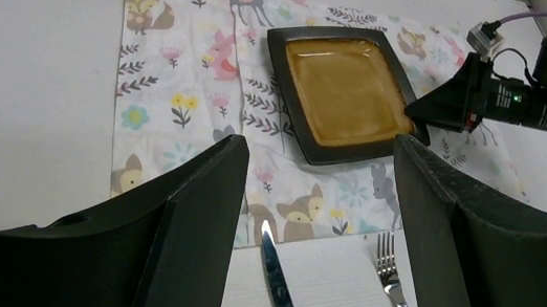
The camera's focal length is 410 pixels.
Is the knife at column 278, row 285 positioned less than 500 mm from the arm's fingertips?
yes

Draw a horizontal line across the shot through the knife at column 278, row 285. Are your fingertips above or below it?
The fingertips appear above the knife at column 278, row 285 in the shot.

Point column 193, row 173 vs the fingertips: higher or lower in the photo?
In the photo, point column 193, row 173 appears lower than the fingertips.

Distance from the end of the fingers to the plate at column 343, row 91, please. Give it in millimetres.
399 mm in a straight line.

